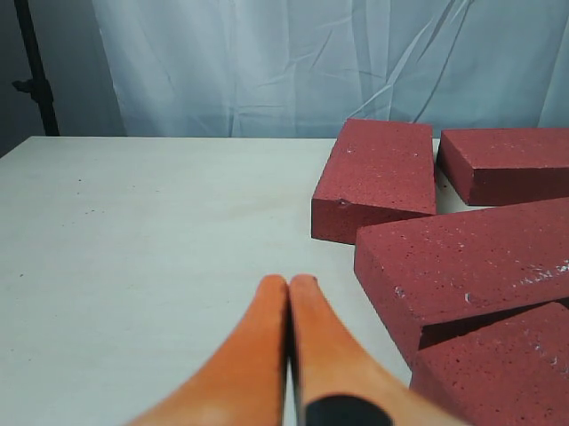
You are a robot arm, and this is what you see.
<question>Which of point (24, 135) or the skewed bricks at pixel (377, 177) is the shorter distance from the camera?</question>
<answer>The skewed bricks at pixel (377, 177).</answer>
<question>The skewed bricks at pixel (377, 177) from point (231, 311), distance (cm)?</question>
<answer>21.4 centimeters.</answer>
<question>Ranking point (284, 344) and point (160, 73) by distance from the camera, which comes out farther?</question>
<answer>Point (160, 73).</answer>
<question>Less than 100 centimeters between the lens and the dark stand at pixel (39, 90)? Yes or no?</question>
<answer>Yes.</answer>
<question>I want to know how far point (548, 279) is from the camera. Answer in cm.</question>
<answer>33.1 centimeters.</answer>
<question>Of point (202, 256) and point (252, 406), is the latter farther from the camera? Yes or no?</question>
<answer>No.</answer>
